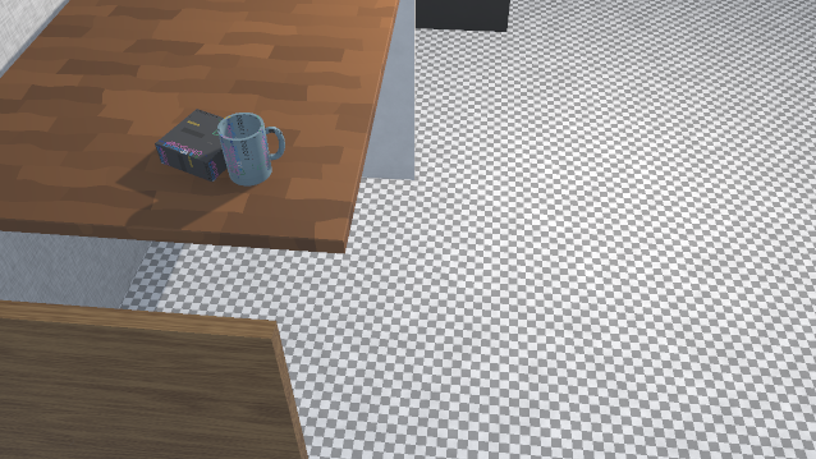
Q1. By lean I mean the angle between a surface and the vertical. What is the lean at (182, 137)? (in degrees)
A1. 90

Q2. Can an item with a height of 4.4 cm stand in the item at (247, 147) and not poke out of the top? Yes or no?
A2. Yes

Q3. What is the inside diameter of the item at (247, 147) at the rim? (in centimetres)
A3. 6.3

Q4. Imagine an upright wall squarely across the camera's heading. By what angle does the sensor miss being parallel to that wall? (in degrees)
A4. 46

